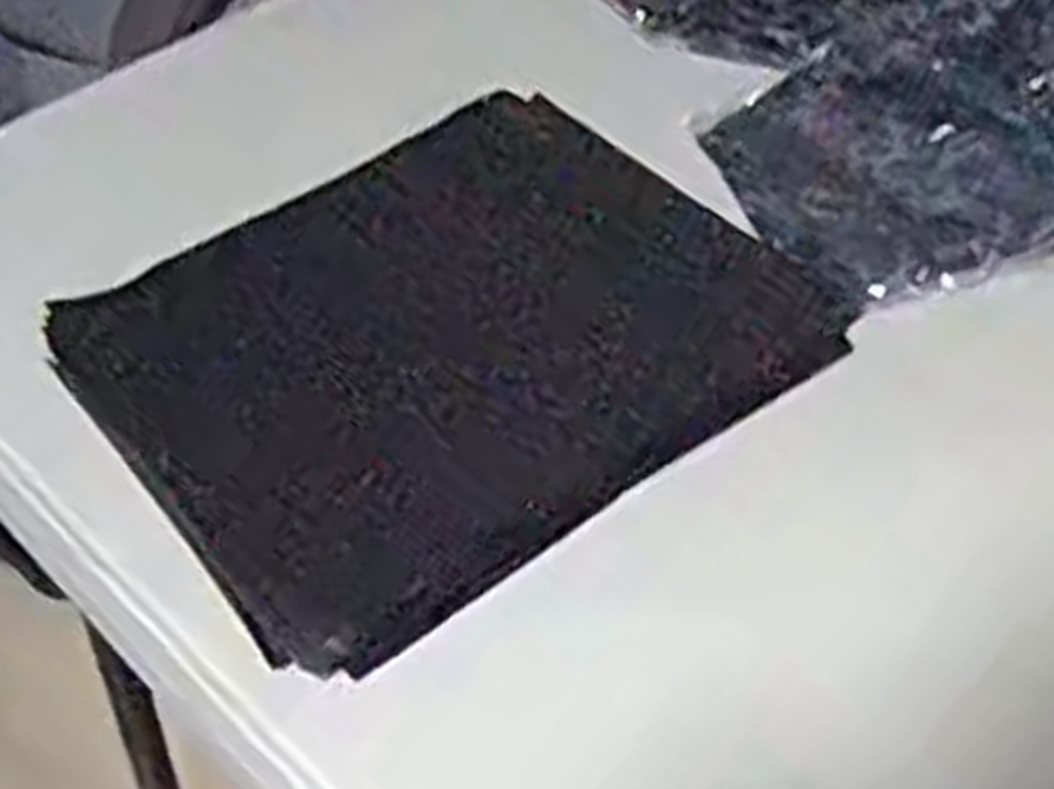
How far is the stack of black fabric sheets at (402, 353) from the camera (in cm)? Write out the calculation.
Endpoints: (246, 631), (798, 265)
Actual span ≈ 26.7 cm
Span in pixels = √((798 - 246)² + (631 - 265)²) = 662 px
Focal length ≈ 1510 px
Distance from the camera = focal length · actual span / span in pixels = 1510 · 26.7 / 662 = 60.9 cm
